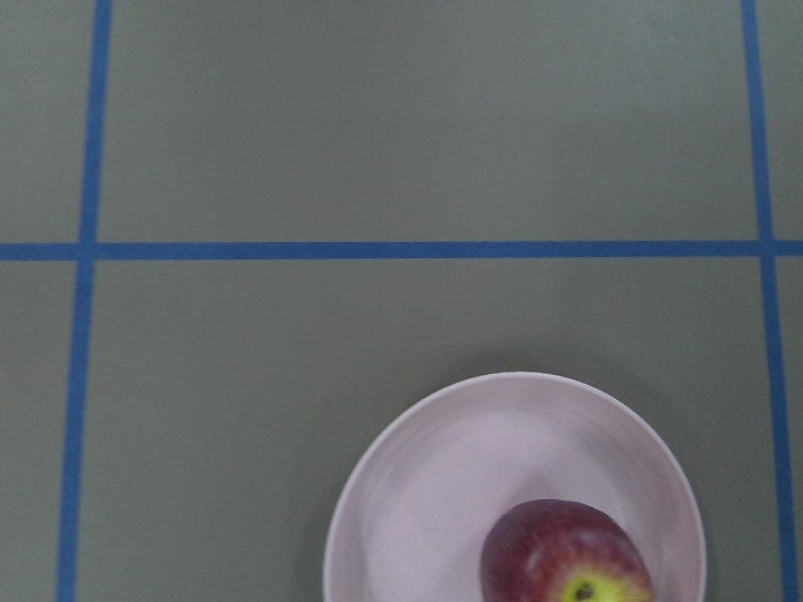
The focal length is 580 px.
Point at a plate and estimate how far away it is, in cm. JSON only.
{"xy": [494, 442], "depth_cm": 32.7}
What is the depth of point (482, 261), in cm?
34.2
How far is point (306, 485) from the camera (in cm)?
32.3
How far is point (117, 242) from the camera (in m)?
0.33
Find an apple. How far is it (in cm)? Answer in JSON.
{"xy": [553, 551], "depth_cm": 25.8}
